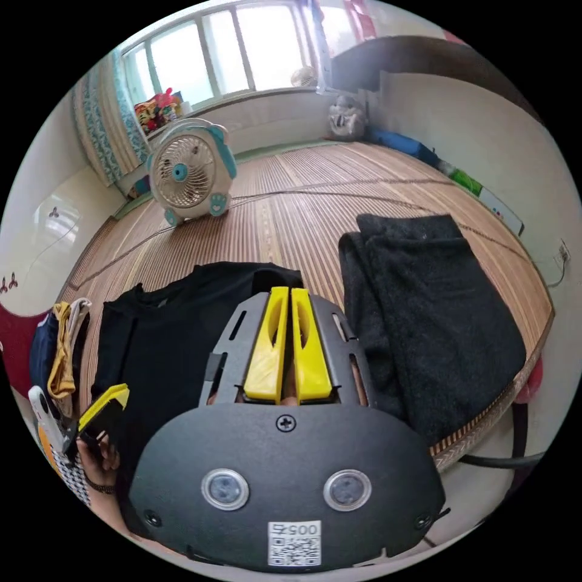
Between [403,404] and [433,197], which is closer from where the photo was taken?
[403,404]

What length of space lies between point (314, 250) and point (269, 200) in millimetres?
281

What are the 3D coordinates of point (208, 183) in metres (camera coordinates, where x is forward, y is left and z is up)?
(0.417, 0.256, 0.333)

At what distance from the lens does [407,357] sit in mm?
169

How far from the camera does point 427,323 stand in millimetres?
189

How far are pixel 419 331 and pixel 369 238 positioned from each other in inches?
6.44

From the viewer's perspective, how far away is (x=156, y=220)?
0.61 metres

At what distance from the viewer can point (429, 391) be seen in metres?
0.14

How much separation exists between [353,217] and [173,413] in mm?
559

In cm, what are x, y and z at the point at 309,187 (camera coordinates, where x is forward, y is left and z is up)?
(51.4, -5.6, 36.4)

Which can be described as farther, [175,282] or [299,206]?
[299,206]

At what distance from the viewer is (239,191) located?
591 mm

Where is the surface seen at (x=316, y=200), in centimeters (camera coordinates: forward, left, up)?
(45.0, -6.9, 26.9)

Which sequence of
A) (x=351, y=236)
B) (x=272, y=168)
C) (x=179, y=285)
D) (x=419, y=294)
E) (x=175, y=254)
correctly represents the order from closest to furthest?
1. (x=419, y=294)
2. (x=351, y=236)
3. (x=179, y=285)
4. (x=175, y=254)
5. (x=272, y=168)

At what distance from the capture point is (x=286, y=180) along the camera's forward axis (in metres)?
0.58

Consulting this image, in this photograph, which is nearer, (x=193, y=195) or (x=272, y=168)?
(x=193, y=195)

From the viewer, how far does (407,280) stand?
22.1 cm

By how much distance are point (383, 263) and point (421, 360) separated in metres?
0.14

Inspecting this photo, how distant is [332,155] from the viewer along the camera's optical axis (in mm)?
750

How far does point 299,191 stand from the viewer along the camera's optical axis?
49.4 centimetres

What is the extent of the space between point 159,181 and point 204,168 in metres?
0.18

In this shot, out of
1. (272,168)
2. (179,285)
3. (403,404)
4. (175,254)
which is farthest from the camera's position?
(272,168)

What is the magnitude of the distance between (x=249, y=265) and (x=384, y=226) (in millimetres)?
267
